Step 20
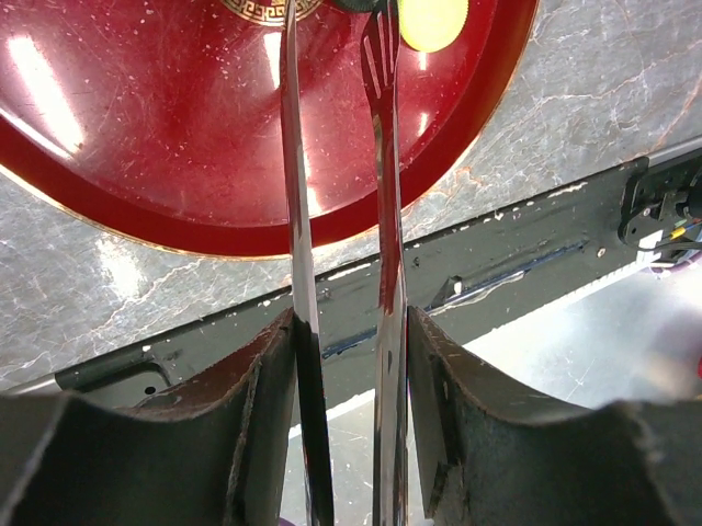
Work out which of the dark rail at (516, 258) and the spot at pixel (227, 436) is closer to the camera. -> The spot at pixel (227, 436).
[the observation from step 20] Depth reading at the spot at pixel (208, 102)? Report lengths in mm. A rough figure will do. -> 213 mm.
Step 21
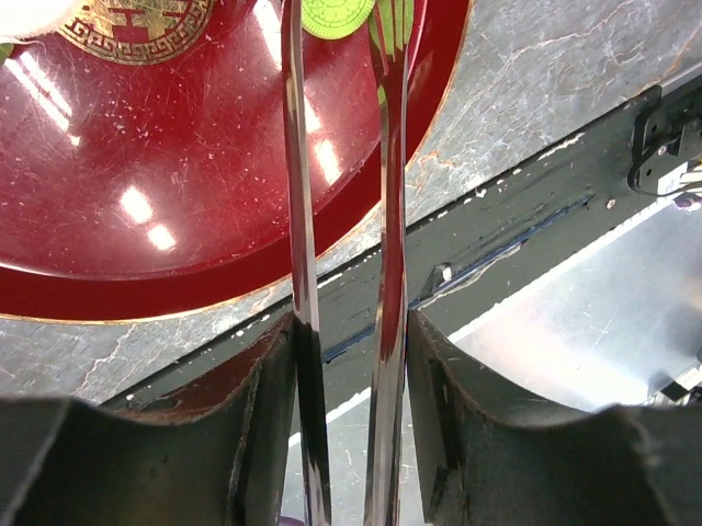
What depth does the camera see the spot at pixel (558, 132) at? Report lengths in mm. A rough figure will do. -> 306 mm.
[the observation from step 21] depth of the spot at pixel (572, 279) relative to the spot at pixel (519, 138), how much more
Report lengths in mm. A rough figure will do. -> 106 mm.
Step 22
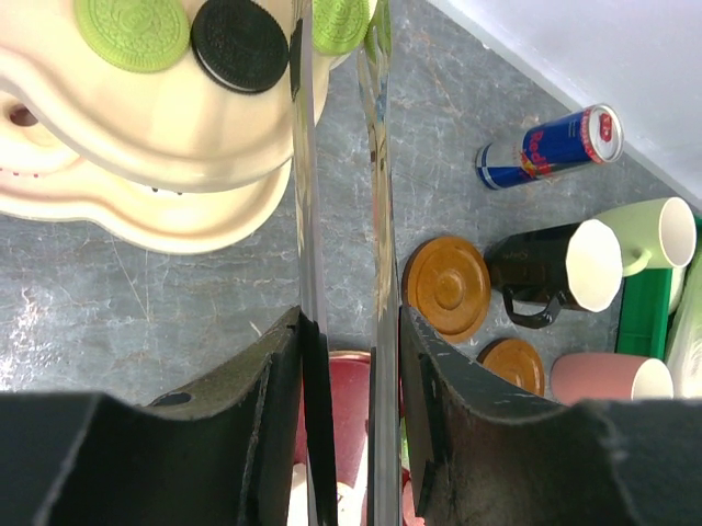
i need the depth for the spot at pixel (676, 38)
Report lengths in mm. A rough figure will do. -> 464 mm.
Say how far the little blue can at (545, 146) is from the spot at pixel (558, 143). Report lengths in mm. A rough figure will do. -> 14 mm.
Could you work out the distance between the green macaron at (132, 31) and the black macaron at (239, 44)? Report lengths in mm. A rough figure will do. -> 46 mm.
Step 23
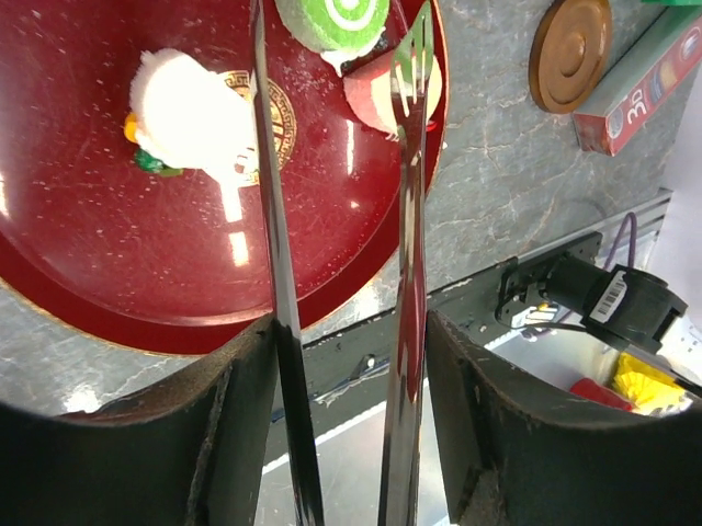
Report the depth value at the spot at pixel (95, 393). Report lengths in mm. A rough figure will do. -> 288 mm.
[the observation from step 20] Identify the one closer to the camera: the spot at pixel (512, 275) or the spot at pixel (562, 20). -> The spot at pixel (562, 20).
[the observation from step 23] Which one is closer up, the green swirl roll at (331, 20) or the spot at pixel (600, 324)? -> The green swirl roll at (331, 20).
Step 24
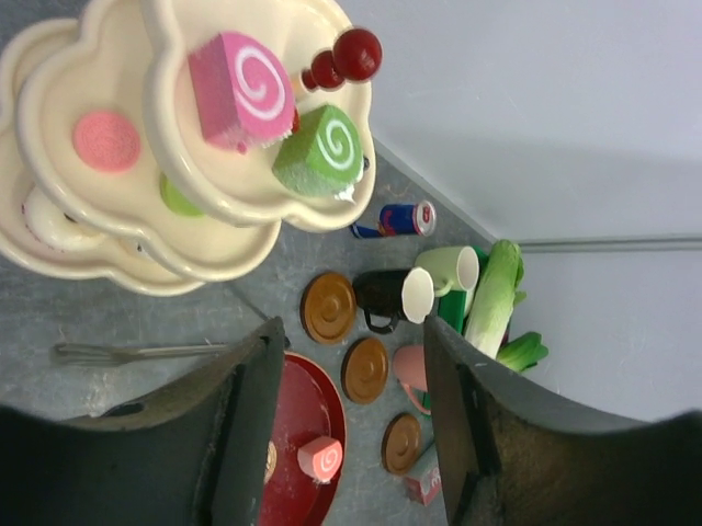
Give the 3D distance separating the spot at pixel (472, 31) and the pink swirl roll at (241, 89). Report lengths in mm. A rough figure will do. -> 385 mm.
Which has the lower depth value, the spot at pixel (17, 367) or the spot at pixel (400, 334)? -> The spot at pixel (17, 367).
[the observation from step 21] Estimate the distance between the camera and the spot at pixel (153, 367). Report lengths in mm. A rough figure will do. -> 259 mm.
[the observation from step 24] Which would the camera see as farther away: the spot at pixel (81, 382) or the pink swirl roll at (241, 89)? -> The spot at pixel (81, 382).
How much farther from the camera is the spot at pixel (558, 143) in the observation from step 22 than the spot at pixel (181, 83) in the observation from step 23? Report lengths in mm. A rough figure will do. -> 174 mm.
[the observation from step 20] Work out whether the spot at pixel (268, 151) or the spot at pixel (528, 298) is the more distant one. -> The spot at pixel (528, 298).
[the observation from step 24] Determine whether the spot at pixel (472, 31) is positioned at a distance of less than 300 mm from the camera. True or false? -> False.
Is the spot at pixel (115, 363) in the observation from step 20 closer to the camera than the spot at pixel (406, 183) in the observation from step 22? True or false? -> True.
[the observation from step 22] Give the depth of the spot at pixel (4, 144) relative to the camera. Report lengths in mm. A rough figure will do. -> 248 mm.
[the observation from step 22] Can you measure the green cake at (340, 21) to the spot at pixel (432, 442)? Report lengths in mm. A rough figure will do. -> 176 mm.
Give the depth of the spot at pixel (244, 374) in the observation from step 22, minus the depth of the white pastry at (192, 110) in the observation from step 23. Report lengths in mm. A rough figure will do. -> -124 mm.
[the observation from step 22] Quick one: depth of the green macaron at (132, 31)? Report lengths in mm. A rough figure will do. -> 184 mm.
